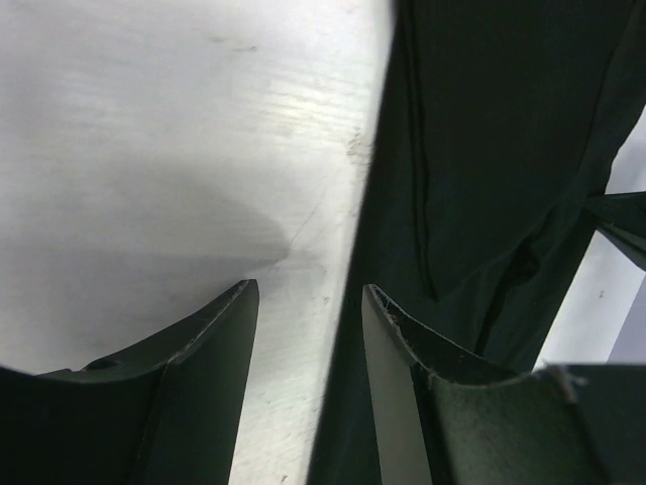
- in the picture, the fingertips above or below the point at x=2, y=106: below
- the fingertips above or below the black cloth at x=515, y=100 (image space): below
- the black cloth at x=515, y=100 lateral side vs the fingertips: right
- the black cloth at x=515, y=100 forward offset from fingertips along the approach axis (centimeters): 11.9
